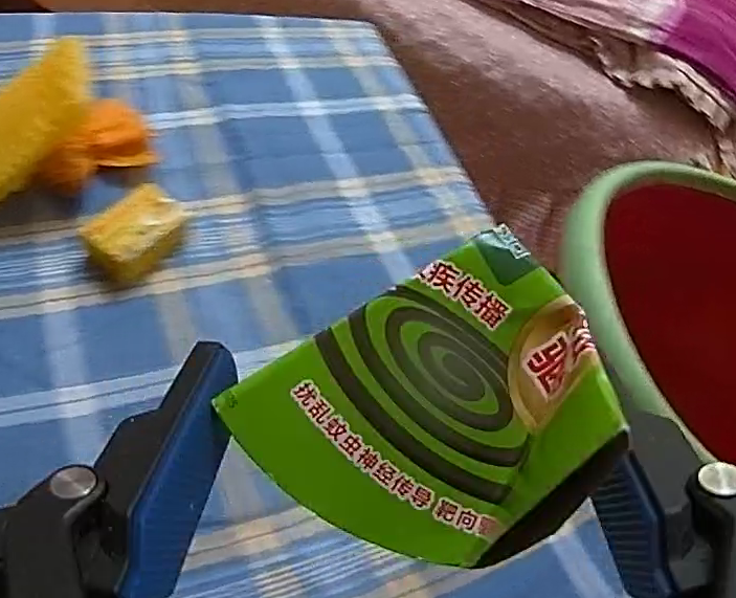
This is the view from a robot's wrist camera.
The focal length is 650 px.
Report the point-to-point distance between the surface at x=151, y=172 and the surface at x=438, y=204. Use m.
Answer:
0.148
Roughly how far is the surface at x=735, y=356 from the surface at x=173, y=17 in the actual scene (m)?
Answer:
0.468
Depth reading at the surface at x=671, y=306 (m)?
Answer:
0.433
Can you see whether the surface at x=151, y=172 or the surface at x=488, y=429 is farther from the camera?
Answer:
surface at x=151, y=172
Find the real distance, not the image one, between the surface at x=488, y=429 and the surface at x=671, y=306. Use m.
Answer:
0.386
I'd like the distance from the camera to the surface at x=735, y=356. Use m.
Answer:
0.424
Report the depth value at the surface at x=438, y=204. Use m.
Answer:
0.334
In this photo, does the surface at x=173, y=17 lie less than 0.9 m from the point the shot was taken from? True or false?
Answer:
true
